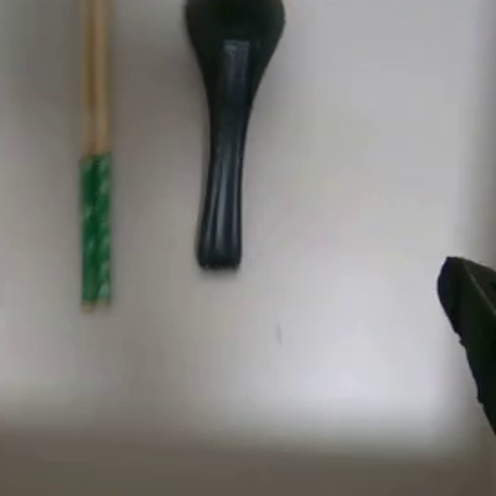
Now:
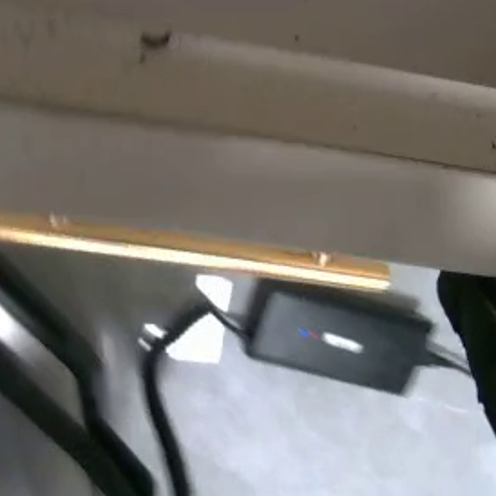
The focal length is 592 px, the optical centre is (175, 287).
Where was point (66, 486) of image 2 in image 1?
out of view
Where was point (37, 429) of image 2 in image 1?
out of view
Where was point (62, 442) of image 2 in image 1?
out of view
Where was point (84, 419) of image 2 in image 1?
out of view
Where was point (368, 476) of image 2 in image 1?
out of view
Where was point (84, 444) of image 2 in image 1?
out of view
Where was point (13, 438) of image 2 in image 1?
out of view
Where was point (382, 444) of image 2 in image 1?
out of view
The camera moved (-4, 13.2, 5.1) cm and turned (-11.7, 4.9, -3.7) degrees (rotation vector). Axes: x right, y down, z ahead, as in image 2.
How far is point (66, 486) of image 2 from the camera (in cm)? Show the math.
In image 1: out of view, so can't triangulate
Estimated depth ≈ 49.3 cm
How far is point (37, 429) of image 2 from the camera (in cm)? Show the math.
In image 1: out of view, so can't triangulate
Estimated depth ≈ 46.9 cm
